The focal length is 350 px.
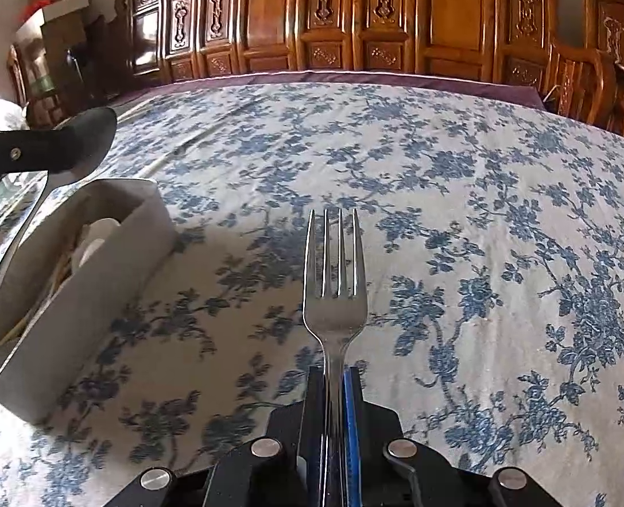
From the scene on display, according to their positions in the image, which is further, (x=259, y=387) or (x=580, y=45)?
(x=580, y=45)

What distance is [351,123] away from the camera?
0.442 metres

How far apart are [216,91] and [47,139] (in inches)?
24.83

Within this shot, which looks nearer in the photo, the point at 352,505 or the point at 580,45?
the point at 352,505

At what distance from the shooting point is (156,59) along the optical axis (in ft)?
4.746

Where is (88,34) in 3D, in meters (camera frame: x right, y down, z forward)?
(-1.309, -1.315, 1.458)

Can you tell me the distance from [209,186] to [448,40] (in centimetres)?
105.1

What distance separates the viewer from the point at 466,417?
0.500 ft

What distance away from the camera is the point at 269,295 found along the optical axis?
23.1 cm

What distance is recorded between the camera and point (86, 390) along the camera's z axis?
0.187 meters

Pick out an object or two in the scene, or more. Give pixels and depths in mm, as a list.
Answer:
- fork [336, 314]: 144 mm

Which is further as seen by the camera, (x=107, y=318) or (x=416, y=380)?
(x=107, y=318)

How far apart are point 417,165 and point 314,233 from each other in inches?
8.24

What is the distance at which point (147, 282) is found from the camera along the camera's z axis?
25.7 centimetres

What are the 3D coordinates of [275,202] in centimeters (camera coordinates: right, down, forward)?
(-3.2, -4.6, 31.3)

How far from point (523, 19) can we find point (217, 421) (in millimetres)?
1306

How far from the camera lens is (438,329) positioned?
7.69 inches

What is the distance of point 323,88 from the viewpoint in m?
0.584
